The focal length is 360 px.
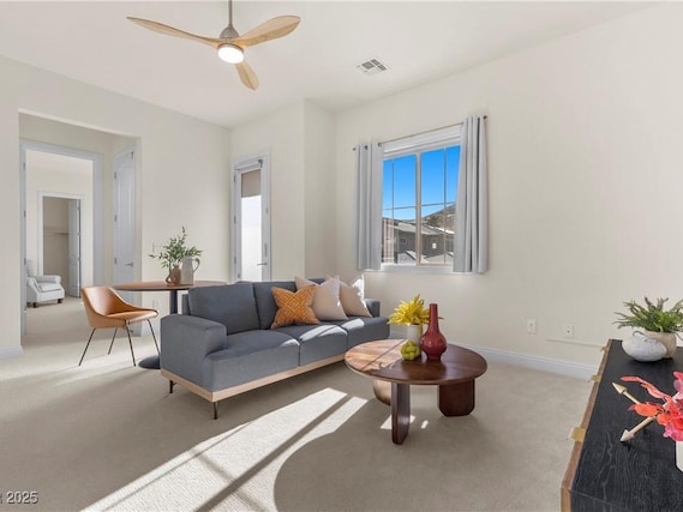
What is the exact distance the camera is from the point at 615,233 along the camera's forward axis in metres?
2.90

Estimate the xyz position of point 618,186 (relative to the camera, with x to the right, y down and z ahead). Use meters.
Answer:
(2.29, -0.57, 2.88)

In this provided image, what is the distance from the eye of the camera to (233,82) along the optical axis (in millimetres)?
4157

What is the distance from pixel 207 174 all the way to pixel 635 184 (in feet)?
16.9

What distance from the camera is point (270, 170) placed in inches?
199

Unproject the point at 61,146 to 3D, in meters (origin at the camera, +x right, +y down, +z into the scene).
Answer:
(-3.99, -1.56, 5.29)

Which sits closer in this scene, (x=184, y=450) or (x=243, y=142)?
(x=184, y=450)

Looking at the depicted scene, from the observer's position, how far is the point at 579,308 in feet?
10.1

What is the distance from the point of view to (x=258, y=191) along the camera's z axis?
17.6 feet

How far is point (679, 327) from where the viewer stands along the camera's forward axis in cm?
185

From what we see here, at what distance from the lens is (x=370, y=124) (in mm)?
4603

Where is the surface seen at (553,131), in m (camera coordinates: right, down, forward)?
(1.94, -1.14, 3.20)

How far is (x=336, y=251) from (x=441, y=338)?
2801 millimetres

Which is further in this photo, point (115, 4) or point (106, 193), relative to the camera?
point (106, 193)

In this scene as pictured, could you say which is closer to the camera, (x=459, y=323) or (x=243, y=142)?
(x=459, y=323)

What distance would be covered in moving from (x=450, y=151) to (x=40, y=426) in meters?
4.18

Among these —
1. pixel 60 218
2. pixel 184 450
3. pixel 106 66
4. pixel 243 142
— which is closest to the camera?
pixel 184 450

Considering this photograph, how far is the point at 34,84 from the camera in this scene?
3.93 m

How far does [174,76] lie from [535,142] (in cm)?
383

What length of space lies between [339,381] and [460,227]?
1.99 meters

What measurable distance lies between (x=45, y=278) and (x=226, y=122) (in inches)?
211

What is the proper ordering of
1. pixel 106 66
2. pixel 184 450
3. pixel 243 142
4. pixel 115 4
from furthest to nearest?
1. pixel 243 142
2. pixel 106 66
3. pixel 115 4
4. pixel 184 450

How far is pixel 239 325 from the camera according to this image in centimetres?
312
